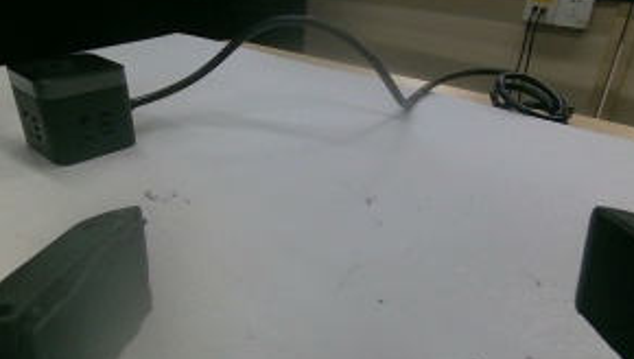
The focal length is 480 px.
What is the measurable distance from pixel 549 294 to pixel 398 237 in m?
0.08

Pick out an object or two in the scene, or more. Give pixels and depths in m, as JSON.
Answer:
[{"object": "black cube power socket", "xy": [71, 106], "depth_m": 0.302}]

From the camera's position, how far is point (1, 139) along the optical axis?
0.35 m

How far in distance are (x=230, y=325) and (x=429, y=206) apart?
0.14 meters

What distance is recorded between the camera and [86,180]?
0.981 feet

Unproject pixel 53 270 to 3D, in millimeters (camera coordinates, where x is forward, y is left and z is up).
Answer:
(68, 38, -13)

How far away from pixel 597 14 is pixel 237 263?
1.44m

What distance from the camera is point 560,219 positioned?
0.27 meters

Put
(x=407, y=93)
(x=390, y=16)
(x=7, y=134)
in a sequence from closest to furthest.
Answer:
(x=7, y=134) < (x=407, y=93) < (x=390, y=16)

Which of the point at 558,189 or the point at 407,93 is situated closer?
the point at 558,189

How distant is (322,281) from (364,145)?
158 mm

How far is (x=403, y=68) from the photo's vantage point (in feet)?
5.55

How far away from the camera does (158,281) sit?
21.6cm

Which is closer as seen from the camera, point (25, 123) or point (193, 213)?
point (193, 213)

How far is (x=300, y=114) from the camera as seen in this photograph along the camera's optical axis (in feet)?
1.33

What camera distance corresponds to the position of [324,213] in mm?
270

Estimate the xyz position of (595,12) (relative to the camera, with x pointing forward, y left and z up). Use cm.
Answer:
(130.7, -76.7, 46.0)

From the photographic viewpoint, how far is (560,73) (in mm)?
1407
